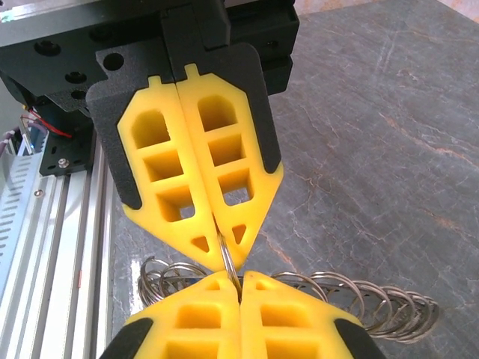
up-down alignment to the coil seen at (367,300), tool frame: 151 mm down
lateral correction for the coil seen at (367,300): right
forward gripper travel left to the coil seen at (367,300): 126 mm
